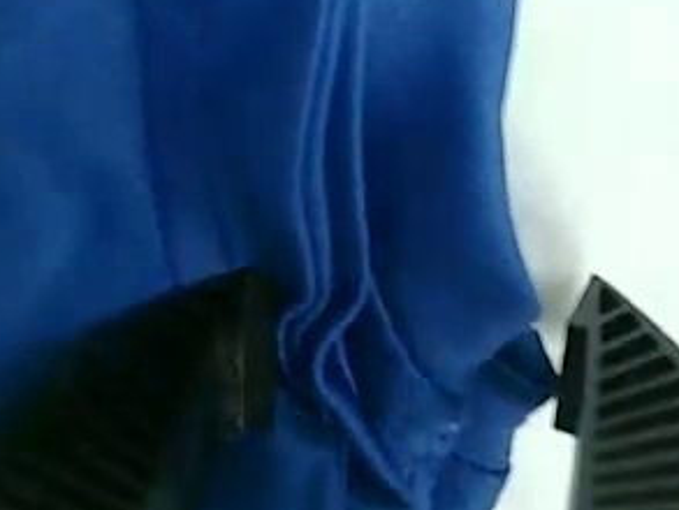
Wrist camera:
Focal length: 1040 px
How far apart, point to point, are the point at <112, 232> and the point at <202, 277>? I need it in cm. approx. 1.1 centimeters
Depth to the point at <202, 277>, please. I need it in cm. approx. 11.5 centimeters
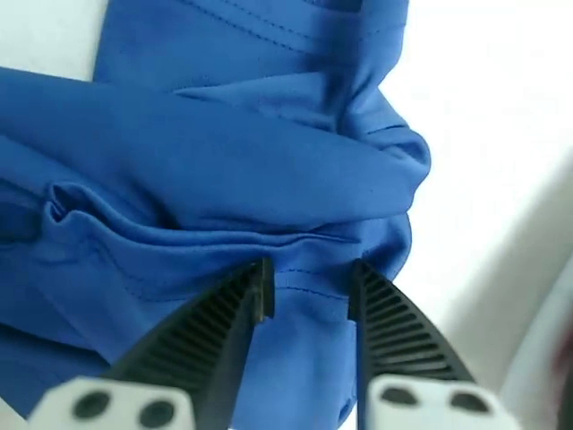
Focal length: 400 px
How far apart, point to point, are the point at <421, 210> and the point at <494, 94>? I need it in cm. approx. 5.1 centimeters
Depth to the point at <421, 210>, please. I need it in cm. approx. 16.0 centimeters
